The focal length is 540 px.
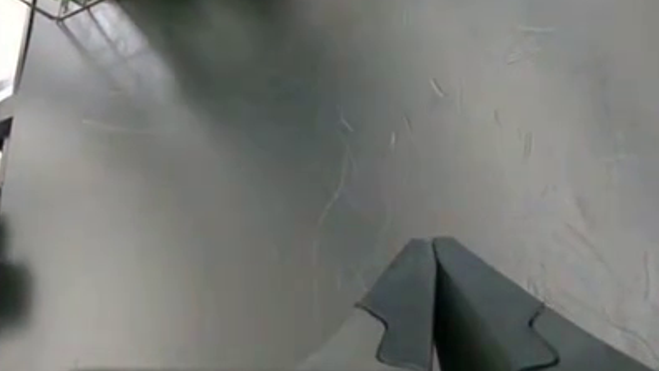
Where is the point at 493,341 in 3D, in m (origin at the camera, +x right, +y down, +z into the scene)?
(0.020, 0.019, 0.065)

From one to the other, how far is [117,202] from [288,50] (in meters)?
0.15

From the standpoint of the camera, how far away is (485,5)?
0.30m

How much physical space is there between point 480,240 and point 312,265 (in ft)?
0.28

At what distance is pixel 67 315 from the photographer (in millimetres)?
337

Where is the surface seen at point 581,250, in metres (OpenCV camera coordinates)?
(0.107, 0.028, 0.221)

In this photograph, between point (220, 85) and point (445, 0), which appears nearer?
point (445, 0)

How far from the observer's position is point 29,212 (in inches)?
15.50

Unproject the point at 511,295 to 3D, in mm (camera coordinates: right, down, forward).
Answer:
(26, 16, 76)

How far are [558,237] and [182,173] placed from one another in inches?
8.86

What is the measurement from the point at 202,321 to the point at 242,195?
0.236ft

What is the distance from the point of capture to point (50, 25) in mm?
490

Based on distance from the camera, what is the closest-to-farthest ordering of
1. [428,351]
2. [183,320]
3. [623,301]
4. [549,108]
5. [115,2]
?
[428,351] → [623,301] → [549,108] → [183,320] → [115,2]

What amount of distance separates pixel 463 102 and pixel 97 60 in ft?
1.00

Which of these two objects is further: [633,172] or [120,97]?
[120,97]

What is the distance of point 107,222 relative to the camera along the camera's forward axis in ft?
1.16

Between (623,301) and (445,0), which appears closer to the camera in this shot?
(623,301)

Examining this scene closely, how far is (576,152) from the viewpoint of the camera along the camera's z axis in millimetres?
238

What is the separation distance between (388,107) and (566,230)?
0.12 meters

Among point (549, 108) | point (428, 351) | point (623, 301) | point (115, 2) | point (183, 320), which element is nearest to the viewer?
point (428, 351)

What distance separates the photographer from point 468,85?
0.916ft

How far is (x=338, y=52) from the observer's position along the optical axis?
12.96 inches

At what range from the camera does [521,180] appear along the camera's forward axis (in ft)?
0.80
